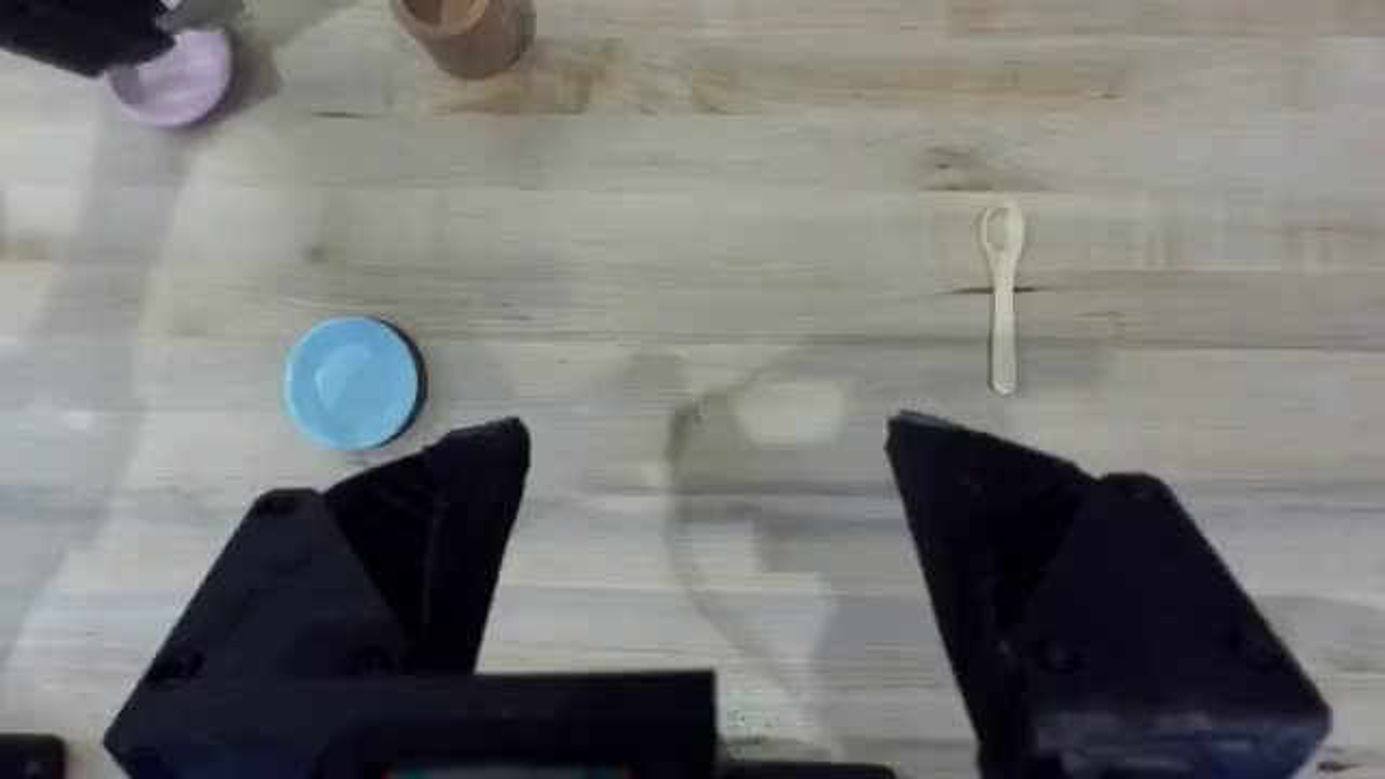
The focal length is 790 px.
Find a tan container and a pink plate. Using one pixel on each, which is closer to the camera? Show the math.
Tan container: at (472, 33), depth ≈ 42.6 cm
Pink plate: at (169, 89), depth ≈ 47.8 cm
Depths: 42.6 < 47.8
Answer: tan container
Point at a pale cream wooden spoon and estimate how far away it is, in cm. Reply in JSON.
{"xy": [1003, 256], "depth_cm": 46.1}
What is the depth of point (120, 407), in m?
0.480
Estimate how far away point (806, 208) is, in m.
0.467
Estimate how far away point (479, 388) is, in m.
0.472
